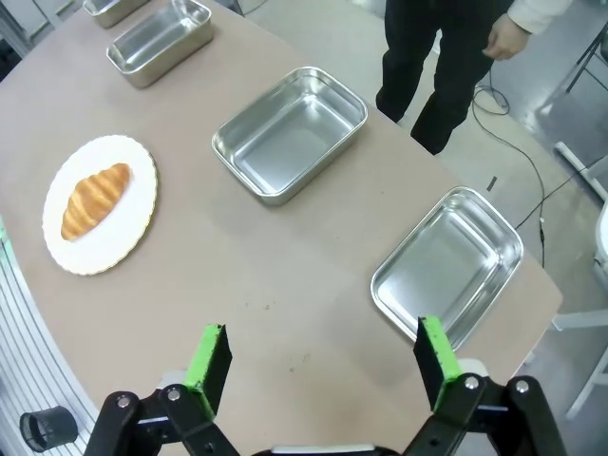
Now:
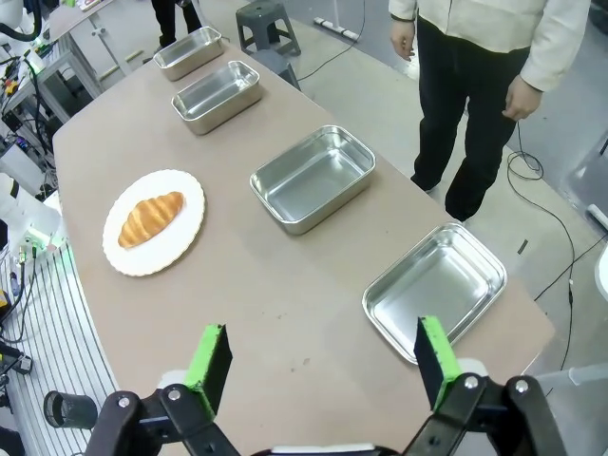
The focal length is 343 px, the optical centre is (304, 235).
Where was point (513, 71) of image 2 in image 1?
[499, 9]
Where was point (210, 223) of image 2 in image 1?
[166, 197]
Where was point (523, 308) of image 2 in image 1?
[534, 276]
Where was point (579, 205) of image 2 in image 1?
[546, 142]
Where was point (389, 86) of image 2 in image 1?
[344, 18]
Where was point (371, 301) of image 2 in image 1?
[376, 283]
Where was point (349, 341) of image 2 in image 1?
[352, 330]
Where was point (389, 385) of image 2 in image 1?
[401, 375]
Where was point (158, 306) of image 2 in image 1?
[119, 308]
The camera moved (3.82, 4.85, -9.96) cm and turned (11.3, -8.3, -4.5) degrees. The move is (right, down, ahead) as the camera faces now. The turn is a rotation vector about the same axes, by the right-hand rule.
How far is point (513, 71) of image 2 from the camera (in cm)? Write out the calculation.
In image 1: (499, 9)
Lens distortion: too large to triangulate
Depth by eye: about 67.6 cm
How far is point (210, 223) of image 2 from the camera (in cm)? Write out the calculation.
In image 1: (166, 197)
Lens distortion: too large to triangulate
Depth by eye: about 58.2 cm
